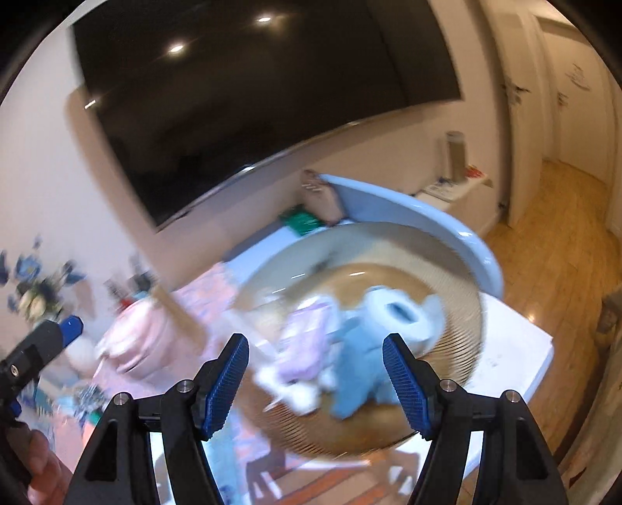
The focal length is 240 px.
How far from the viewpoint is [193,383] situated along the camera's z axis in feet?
0.24

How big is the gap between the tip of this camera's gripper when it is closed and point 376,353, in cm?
8.0

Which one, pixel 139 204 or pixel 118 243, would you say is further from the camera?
pixel 118 243

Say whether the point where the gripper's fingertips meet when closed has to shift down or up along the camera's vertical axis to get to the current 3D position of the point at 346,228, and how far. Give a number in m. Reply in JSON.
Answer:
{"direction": "up", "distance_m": 0.101}

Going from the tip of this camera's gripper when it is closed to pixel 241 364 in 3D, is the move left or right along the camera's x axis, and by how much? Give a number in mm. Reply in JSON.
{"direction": "left", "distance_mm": 33}

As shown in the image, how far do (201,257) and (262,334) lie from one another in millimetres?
372

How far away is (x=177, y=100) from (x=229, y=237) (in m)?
0.34

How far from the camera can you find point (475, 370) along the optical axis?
19.2 cm

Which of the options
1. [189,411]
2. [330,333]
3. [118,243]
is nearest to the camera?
[189,411]

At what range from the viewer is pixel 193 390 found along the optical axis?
6.8 cm

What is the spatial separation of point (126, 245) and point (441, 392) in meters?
0.58

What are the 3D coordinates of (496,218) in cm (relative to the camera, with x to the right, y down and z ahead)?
(130.9, -40.4, 131.5)

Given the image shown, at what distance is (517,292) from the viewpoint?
3.102ft

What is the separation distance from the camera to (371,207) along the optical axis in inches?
15.17

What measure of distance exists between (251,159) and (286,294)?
0.804 ft

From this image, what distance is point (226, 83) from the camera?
28.4 centimetres

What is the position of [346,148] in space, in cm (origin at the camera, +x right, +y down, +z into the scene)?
(8.7, -33.6, 57.0)

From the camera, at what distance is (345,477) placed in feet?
0.52

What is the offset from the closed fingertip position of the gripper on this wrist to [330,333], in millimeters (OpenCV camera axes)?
(16, 20, 102)

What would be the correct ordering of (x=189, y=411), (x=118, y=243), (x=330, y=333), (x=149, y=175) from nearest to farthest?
1. (x=189, y=411)
2. (x=330, y=333)
3. (x=149, y=175)
4. (x=118, y=243)

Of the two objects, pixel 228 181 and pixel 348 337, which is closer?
pixel 348 337

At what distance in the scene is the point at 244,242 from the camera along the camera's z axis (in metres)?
0.55

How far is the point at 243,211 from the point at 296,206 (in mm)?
130

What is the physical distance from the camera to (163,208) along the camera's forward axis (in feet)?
1.12

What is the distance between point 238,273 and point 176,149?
0.27m

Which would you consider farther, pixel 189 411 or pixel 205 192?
pixel 205 192

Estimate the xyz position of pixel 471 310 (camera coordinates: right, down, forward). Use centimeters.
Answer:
(15.0, 3.4, 19.1)
